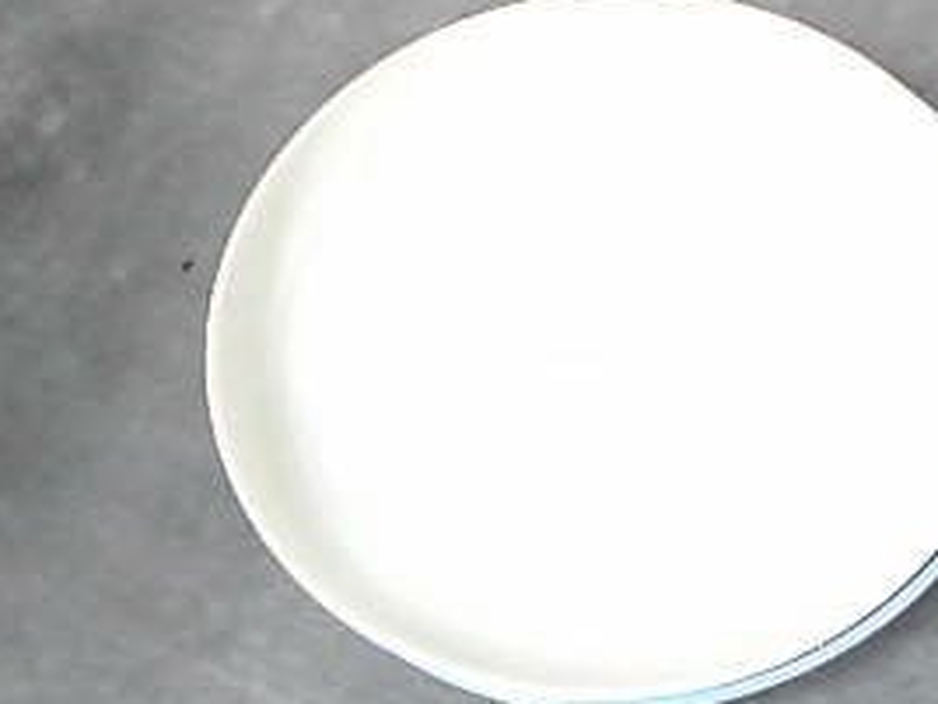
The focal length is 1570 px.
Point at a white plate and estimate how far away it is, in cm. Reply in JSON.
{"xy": [624, 323], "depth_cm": 42.4}
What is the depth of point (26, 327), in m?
0.470
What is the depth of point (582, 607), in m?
0.391
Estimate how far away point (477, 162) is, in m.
0.450
